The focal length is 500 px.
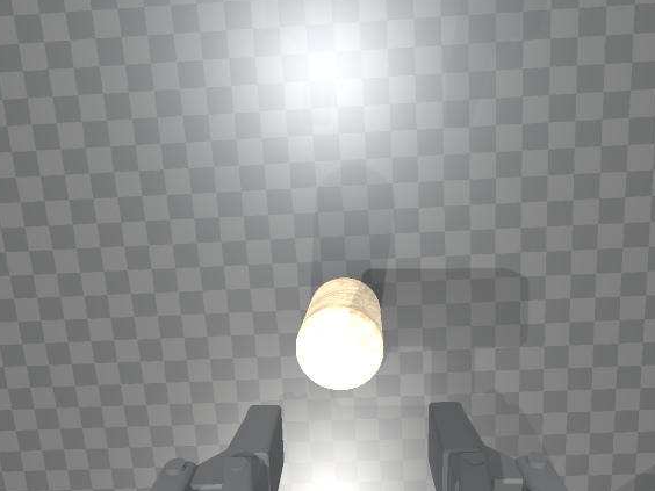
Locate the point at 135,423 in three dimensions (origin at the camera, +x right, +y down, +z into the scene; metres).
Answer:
(-0.099, 0.092, 0.262)

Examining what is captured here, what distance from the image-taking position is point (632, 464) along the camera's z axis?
0.245 metres

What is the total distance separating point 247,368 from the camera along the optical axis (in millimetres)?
251

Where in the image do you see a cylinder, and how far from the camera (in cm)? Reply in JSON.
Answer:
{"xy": [342, 336], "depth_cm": 19.2}

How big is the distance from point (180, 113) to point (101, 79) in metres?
0.038

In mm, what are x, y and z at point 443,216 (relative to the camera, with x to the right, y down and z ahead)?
(54, -14, 230)

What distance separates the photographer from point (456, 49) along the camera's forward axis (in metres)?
0.217

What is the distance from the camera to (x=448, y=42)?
21.7 centimetres

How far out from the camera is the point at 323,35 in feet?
0.724

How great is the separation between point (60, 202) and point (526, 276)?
0.225 m

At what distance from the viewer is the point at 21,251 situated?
9.83 inches

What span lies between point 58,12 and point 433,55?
0.551 ft

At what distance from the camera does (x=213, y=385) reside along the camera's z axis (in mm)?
255

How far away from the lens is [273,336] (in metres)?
0.247
